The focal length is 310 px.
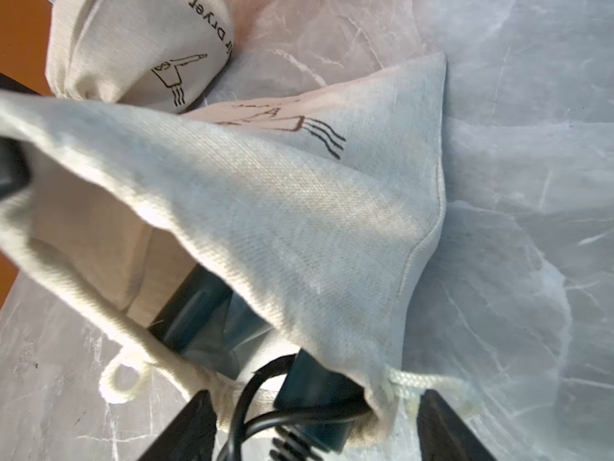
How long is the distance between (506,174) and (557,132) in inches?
1.35

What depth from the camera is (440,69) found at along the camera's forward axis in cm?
22.5

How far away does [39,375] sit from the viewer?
39.4cm

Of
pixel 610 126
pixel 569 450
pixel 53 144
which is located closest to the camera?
pixel 53 144

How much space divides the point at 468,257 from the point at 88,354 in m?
0.39

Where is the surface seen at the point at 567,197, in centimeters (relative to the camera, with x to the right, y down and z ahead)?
(14.0, -1.7, 16.3)

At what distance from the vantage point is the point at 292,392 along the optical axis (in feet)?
0.38

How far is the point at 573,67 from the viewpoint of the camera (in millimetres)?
182

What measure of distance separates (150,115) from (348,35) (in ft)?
0.89

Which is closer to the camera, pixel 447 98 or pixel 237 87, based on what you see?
pixel 447 98

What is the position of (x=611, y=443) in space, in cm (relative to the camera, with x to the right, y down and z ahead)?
(12.7, 8.3, 12.7)

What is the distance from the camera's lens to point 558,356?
0.14 m

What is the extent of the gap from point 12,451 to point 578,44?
636 mm

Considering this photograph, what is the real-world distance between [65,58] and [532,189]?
15.59 inches

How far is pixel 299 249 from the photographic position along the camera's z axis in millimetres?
102

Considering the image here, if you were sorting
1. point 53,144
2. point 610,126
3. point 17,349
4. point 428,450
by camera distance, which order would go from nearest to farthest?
point 53,144
point 428,450
point 610,126
point 17,349

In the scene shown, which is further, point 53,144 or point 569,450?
point 569,450

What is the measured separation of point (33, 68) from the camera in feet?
1.90

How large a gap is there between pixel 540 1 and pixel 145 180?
0.898 ft

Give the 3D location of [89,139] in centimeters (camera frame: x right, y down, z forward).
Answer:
(-4.7, -1.9, 6.9)

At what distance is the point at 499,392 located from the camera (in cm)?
15.2

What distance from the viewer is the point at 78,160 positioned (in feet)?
0.22
